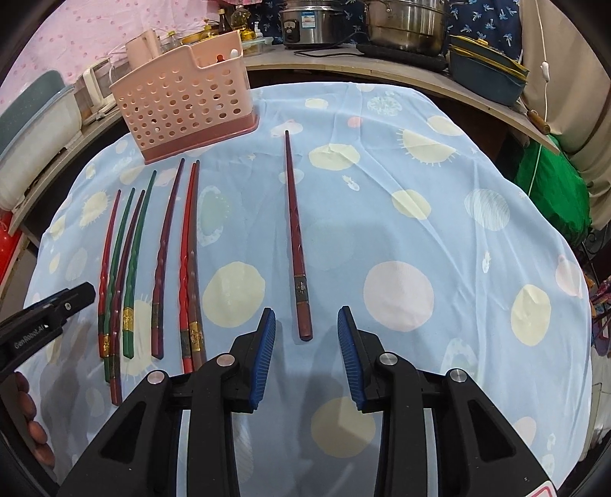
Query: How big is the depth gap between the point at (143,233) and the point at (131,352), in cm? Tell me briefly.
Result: Just about 6.5 cm.
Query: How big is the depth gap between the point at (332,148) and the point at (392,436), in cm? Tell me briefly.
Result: Just about 18.3 cm.
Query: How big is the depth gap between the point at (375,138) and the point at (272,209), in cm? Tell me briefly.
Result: Just about 4.1 cm.
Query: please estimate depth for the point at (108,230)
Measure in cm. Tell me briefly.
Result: 20.1 cm or so.
